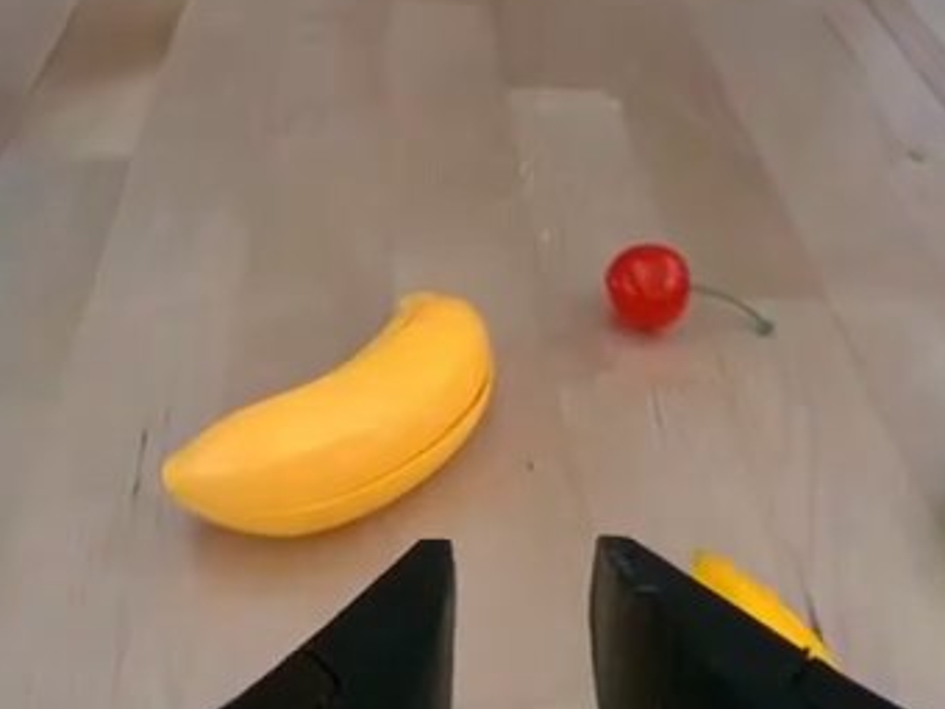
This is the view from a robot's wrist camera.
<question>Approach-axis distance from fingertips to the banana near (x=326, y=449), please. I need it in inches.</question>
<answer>roughly 3.7 inches</answer>
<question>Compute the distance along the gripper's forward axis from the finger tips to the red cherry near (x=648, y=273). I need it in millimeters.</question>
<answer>roughly 166 millimeters</answer>
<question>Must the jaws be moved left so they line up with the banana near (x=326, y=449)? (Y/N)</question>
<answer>Y</answer>
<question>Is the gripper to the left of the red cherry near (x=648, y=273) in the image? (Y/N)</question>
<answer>Y</answer>
